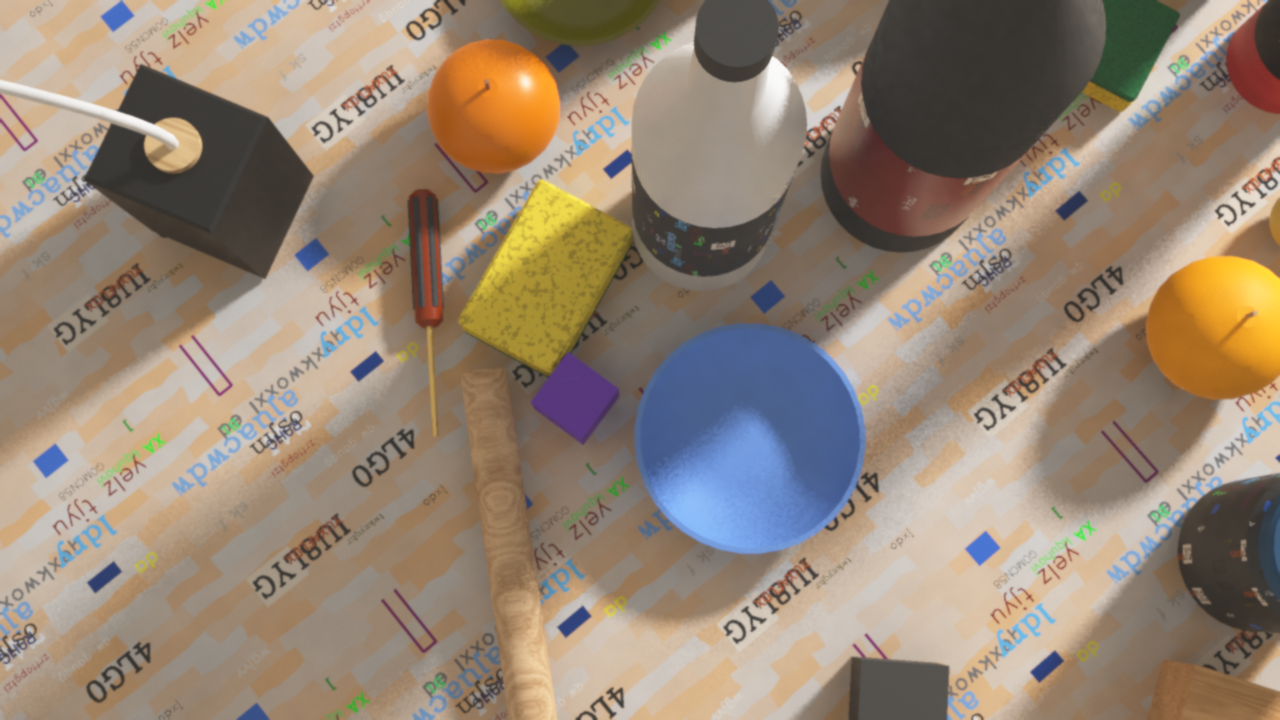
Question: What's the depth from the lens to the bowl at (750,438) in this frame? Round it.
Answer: About 83 centimeters from the camera.

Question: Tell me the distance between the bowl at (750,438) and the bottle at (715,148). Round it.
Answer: Roughly 24 centimeters in a straight line.

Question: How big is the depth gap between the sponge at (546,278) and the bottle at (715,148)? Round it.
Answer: Just about 19 centimeters.

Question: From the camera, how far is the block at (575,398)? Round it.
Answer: 80 centimeters from the camera.

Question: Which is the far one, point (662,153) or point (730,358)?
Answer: Point (730,358) is the farther one.

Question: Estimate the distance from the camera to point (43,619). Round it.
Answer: Around 82 centimeters.

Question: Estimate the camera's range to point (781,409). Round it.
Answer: It's roughly 83 centimeters from the lens.

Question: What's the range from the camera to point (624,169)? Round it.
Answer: Maybe 85 centimeters.

